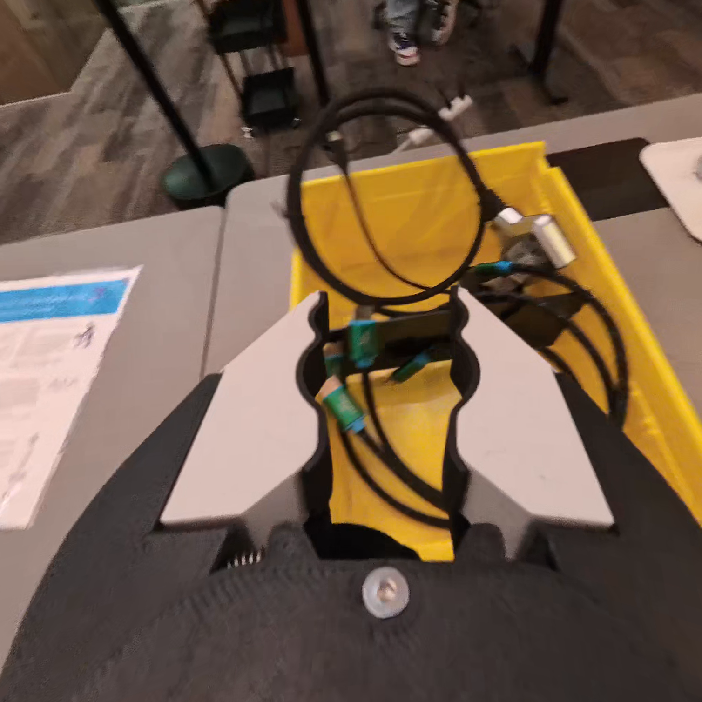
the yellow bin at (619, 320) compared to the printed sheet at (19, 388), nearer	The yellow bin.
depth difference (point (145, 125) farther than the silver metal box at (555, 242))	1.83 meters.
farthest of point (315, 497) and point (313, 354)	Point (313, 354).
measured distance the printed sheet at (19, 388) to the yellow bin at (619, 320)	0.56 meters.
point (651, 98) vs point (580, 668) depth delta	1.39 meters.
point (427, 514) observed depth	0.27 meters.
